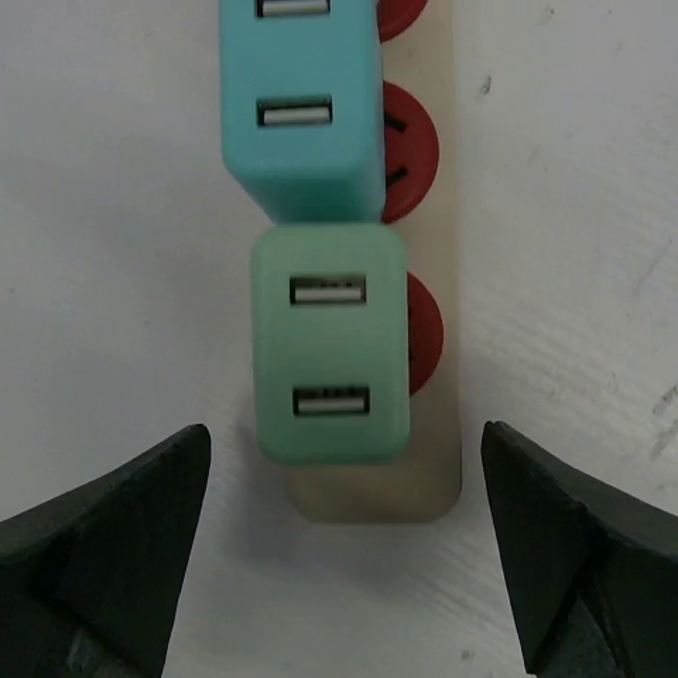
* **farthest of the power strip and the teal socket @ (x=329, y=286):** The power strip
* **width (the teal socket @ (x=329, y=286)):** 2.5cm
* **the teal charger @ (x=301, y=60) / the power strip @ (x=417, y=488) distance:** 12.0cm
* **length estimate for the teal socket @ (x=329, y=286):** 3.8cm
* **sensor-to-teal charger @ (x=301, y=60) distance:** 8.8cm
